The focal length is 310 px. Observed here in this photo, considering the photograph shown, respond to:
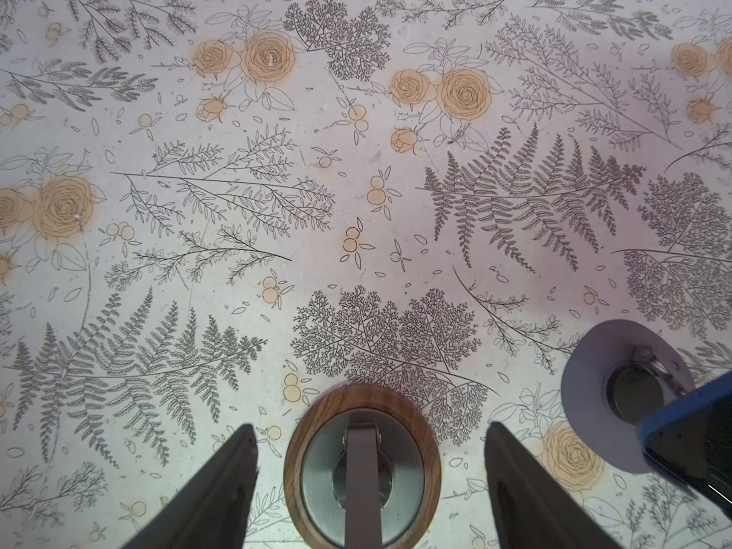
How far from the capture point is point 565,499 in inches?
2.53

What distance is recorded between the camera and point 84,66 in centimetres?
22.7

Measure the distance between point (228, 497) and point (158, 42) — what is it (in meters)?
0.288

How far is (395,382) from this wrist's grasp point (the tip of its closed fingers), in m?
0.104

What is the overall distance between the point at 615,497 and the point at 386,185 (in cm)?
23.3

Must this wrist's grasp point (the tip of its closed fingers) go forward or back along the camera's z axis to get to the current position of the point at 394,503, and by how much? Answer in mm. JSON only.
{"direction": "forward", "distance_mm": 82}

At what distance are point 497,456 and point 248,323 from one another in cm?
16.3

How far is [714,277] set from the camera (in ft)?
0.670

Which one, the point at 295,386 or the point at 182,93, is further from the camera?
the point at 182,93

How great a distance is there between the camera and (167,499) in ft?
0.624

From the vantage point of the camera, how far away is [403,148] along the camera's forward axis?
217mm

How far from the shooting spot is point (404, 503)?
17.8 cm

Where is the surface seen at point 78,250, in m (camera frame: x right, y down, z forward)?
(-0.193, -0.015, 0.210)

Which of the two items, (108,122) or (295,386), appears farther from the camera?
(108,122)

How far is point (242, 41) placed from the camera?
0.750 feet

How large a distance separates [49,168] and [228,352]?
0.580ft

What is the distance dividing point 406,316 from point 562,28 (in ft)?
0.786

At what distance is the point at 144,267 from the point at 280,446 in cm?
14.1

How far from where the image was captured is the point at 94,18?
232 millimetres

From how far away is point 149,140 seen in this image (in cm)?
21.9

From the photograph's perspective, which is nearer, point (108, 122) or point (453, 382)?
point (453, 382)

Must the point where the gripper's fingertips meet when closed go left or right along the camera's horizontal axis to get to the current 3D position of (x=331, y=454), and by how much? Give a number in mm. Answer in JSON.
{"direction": "left", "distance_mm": 21}

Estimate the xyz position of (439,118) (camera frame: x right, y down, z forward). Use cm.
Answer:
(5.4, -10.6, 22.0)

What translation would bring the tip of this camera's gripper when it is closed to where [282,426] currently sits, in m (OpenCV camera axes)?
(-0.052, 0.040, 0.099)

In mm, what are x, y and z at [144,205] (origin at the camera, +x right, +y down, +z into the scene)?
(-152, -45, 213)
